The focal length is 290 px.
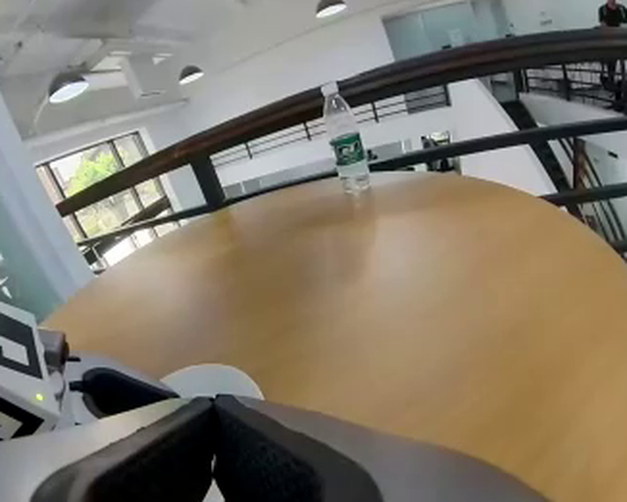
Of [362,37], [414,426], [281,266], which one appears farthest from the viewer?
[362,37]

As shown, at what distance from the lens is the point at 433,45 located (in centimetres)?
537.5

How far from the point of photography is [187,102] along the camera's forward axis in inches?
237.16

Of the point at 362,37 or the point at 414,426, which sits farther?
the point at 362,37

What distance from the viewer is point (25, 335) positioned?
116 millimetres

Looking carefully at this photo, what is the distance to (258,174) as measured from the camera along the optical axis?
19.842ft

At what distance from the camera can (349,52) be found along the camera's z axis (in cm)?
556.9

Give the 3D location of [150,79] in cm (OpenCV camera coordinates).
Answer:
(-228.3, -264.8, 350.2)

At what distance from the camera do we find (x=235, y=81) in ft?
19.053

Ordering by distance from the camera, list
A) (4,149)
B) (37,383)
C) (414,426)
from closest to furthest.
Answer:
1. (37,383)
2. (414,426)
3. (4,149)

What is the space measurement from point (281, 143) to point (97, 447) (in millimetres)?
6252

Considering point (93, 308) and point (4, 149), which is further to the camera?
point (4, 149)

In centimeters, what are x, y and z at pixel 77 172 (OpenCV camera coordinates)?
(-411.1, -148.0, 393.8)

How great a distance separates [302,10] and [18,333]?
272.02 inches

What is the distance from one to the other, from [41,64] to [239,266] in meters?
5.192

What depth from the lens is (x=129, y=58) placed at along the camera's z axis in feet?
10.086

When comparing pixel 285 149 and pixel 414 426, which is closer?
pixel 414 426

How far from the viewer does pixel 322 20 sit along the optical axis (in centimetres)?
513.0

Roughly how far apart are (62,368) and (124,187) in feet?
3.281

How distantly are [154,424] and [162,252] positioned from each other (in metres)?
0.673

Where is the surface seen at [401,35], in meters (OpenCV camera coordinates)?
(2.041, -4.315, 5.351)

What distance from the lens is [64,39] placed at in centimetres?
257.5

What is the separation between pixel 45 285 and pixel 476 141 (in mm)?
1639
